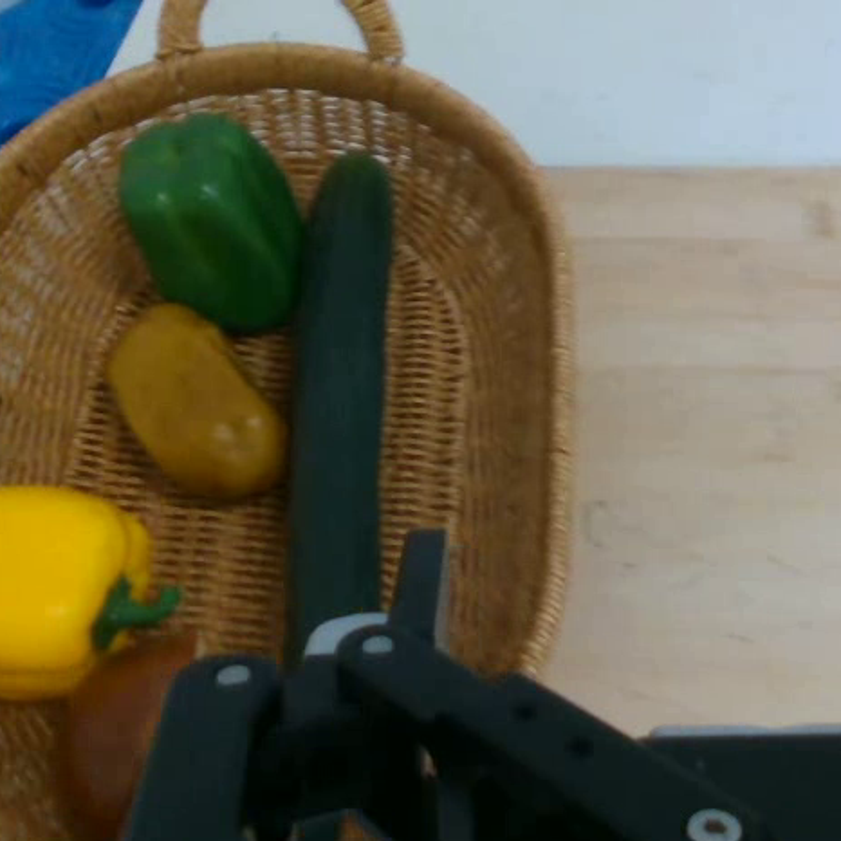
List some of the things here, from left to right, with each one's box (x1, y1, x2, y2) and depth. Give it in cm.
- brown potato: [106, 303, 287, 498]; 43.9 cm
- green bell pepper: [119, 114, 303, 334]; 44.8 cm
- green cucumber: [285, 153, 393, 668]; 45.9 cm

